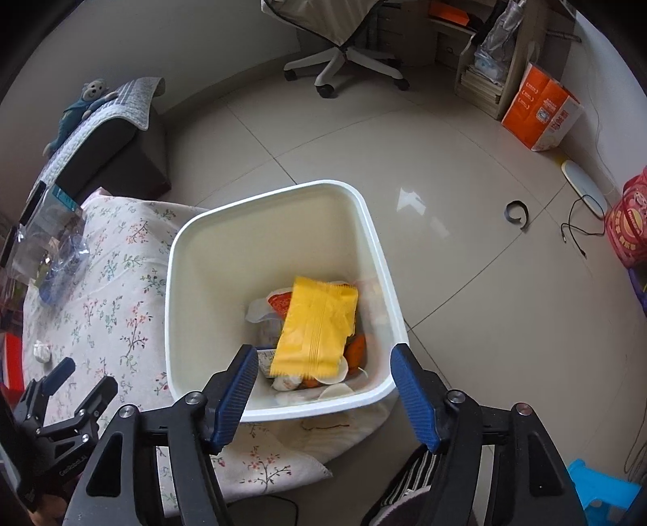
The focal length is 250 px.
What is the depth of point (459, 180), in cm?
56.8
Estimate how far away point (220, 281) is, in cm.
32.7
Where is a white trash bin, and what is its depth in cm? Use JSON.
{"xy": [241, 251], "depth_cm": 31.3}
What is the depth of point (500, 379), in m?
0.387
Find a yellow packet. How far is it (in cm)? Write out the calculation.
Location: (320, 320)
Opposite edges: (284, 322), (346, 340)
Apparent size = √((346 − 284)² + (340 − 322)²) = 65 px
Actual size ≈ 8.4 cm
Distance = focal length × actual size / apparent size = 250 × 8.4 / 65 = 32.3 cm
